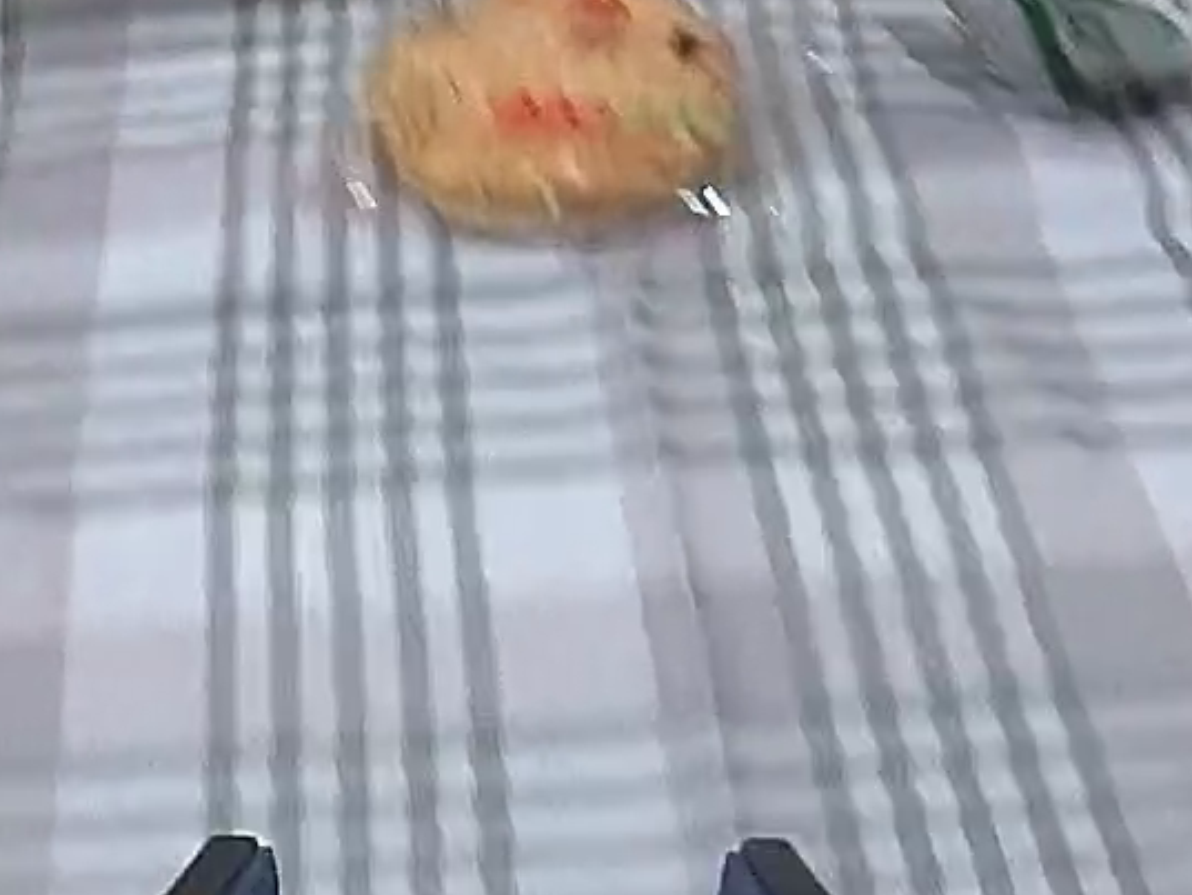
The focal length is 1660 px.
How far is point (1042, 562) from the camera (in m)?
0.280
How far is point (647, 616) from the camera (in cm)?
27.6
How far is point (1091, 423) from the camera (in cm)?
29.9
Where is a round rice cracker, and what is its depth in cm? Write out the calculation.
Pixel: (562, 101)
Opposite edges: (368, 125), (738, 79)
Apparent size = sqrt((738 - 368)**2 + (125 - 79)**2) = 373 px
Real size ~ 7.7 cm
Depth = focal length * real size / apparent size = 1660 * 7.7 / 373 = 34.3 cm
